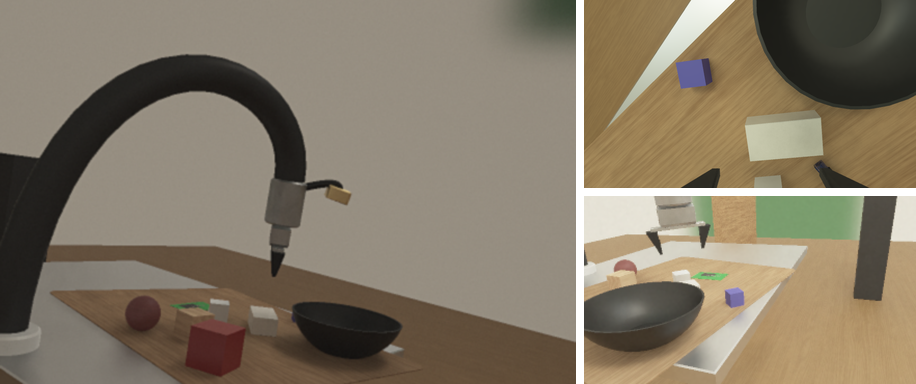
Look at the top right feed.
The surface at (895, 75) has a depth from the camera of 19.6 cm.
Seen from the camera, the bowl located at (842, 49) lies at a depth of 22.2 cm.
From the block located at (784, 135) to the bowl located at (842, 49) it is 11.1 cm.
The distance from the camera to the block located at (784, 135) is 22.0 cm.
